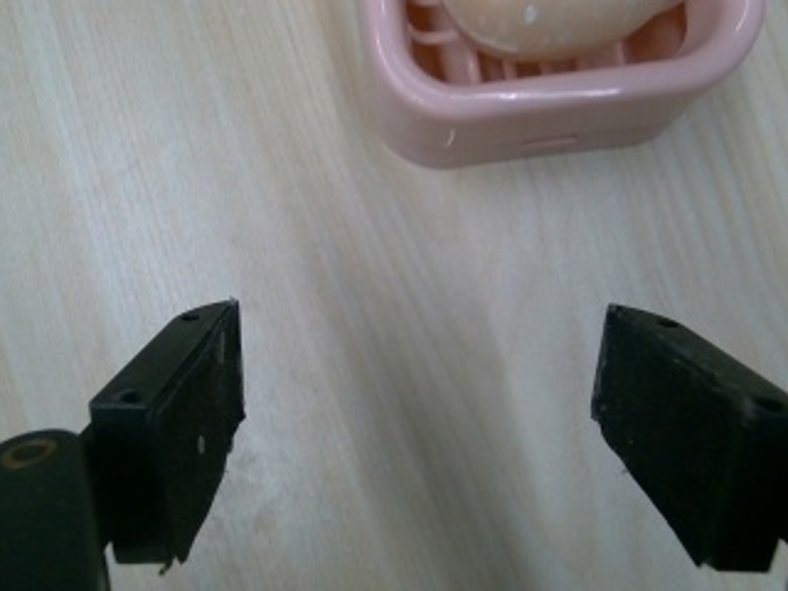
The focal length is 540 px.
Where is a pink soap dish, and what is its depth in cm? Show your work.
Location: (474, 109)
Endpoints: (373, 83), (712, 83)
Apparent size = 712 - 373 = 339 px
True size ~ 7.2 cm
Distance = focal length * true size / apparent size = 540 * 7.2 / 339 = 11.5 cm
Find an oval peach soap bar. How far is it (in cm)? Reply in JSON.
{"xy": [525, 30], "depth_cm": 11.1}
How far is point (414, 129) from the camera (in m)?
0.124
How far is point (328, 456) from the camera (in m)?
0.145
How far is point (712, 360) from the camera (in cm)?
7.3
